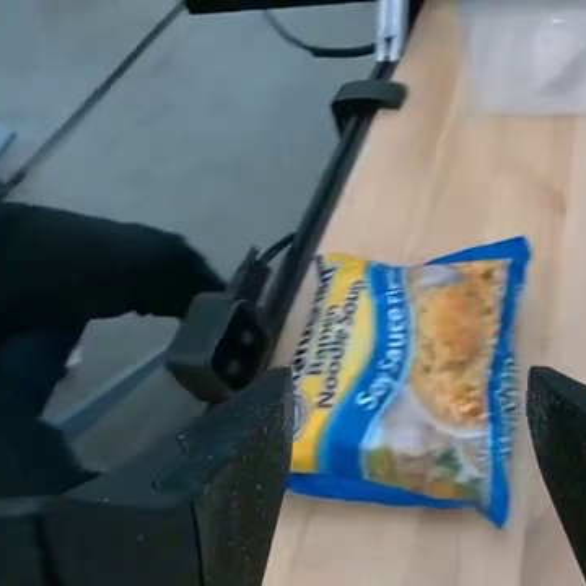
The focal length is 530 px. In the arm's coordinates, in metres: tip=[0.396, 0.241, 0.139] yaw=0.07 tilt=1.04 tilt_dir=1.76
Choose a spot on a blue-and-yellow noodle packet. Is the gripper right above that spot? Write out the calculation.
Blue-and-yellow noodle packet: pixel (406, 376)
Going straight down, the gripper lands at: (464, 551)
Offset right in the picture ≈ -0.017 m
Offset up in the picture ≈ 0.064 m
Picture right, in the arm's axes = (cos(yaw), sin(yaw)) = (cos(0.07), sin(0.07)) = (0.998, 0.070)
Picture up, in the arm's axes = (-sin(yaw), cos(yaw)) = (-0.070, 0.998)
Move = offset right × picture right + offset up × picture up = -0.017 × (0.998, 0.070) + 0.064 × (-0.070, 0.998) = (-0.021, 0.063) m
Target = tip + move = (0.396, 0.241) + (-0.021, 0.063) = (0.375, 0.304) m
Length of the move = √((-0.021)² + 0.063²) = 0.066 m
Lined up (within 0.02 m)? 0.066 ≥ 0.02, so no
